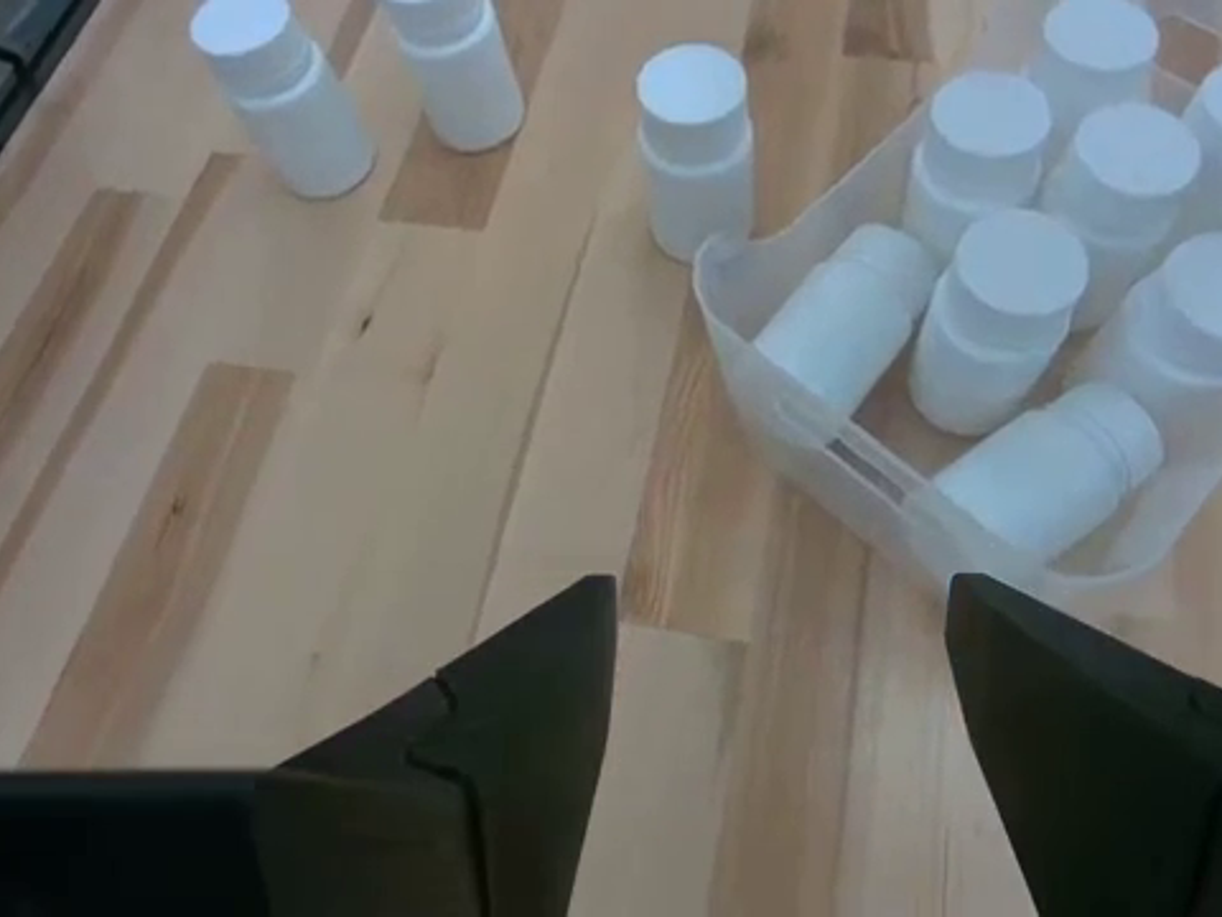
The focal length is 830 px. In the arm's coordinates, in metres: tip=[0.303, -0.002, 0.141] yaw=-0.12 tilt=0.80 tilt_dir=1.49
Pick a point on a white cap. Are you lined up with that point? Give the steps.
White cap: pixel (693, 77)
Spot straight below the gripper: (758, 743)
Gap right in the image ≈ -0.019 m
Gap up in the image ≈ 0.196 m
Image right, in the arm's axes = (cos(yaw), sin(yaw)) = (cos(-0.12), sin(-0.12)) = (0.993, -0.120)
Image up, in the arm's axes = (-sin(yaw), cos(yaw)) = (0.120, 0.993)
Move = gap right × image right + gap up × image up = -0.019 × (0.993, -0.120) + 0.196 × (0.120, 0.993) = (0.005, 0.197) m
Target = tip + move = (0.303, -0.002) + (0.005, 0.197) = (0.308, 0.195) m
Length of the move = √(0.005² + 0.197²) = 0.197 m
Lined up (within 0.02 m)? 0.197 ≥ 0.02, so no
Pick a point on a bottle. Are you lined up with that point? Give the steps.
Bottle: pixel (281, 87)
Spot straight below the gripper: (758, 743)
Gap right in the image ≈ -0.170 m
Gap up in the image ≈ 0.219 m
Image right, in the arm's axes = (cos(yaw), sin(yaw)) = (cos(-0.12), sin(-0.12)) = (0.993, -0.120)
Image up, in the arm's axes = (-sin(yaw), cos(yaw)) = (0.120, 0.993)
Move = gap right × image right + gap up × image up = -0.170 × (0.993, -0.120) + 0.219 × (0.120, 0.993) = (-0.143, 0.238) m
Target = tip + move = (0.303, -0.002) + (-0.143, 0.238) = (0.160, 0.236) m
Length of the move = √((-0.143)² + 0.238²) = 0.278 m
Lined up (within 0.02 m)? 0.278 ≥ 0.02, so no
